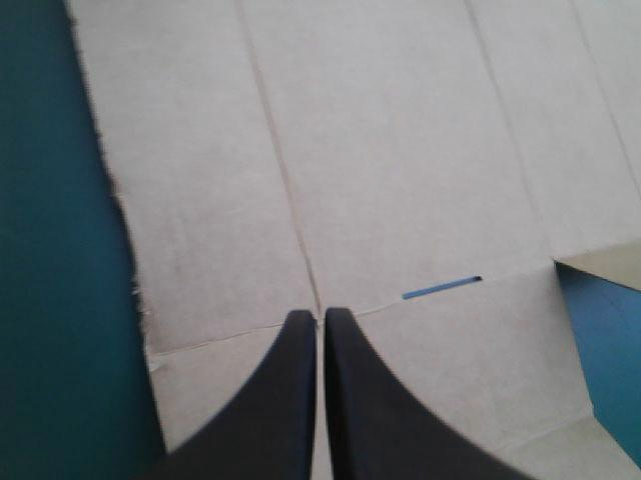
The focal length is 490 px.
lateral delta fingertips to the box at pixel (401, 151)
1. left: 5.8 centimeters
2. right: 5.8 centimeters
2.

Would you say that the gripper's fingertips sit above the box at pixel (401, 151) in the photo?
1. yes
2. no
2.

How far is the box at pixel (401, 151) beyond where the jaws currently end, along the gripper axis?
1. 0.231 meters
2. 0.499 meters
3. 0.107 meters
1.

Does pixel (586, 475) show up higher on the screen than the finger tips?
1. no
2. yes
1.

